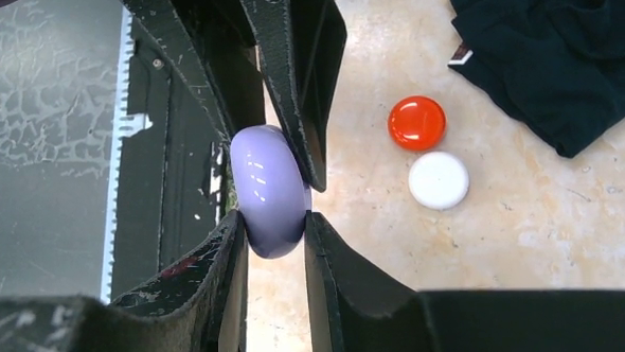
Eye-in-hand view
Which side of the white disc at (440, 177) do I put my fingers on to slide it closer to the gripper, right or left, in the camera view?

Right

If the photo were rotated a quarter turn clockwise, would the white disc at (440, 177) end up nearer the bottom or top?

Bottom

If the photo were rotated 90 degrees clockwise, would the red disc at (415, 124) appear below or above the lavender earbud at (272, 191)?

Below

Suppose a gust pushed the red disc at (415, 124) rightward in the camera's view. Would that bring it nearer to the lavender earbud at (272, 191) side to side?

No

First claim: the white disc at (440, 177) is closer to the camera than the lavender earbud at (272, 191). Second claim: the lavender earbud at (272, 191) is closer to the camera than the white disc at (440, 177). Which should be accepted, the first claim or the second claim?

The second claim

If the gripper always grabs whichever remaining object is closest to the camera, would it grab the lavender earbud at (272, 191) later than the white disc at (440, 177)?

No

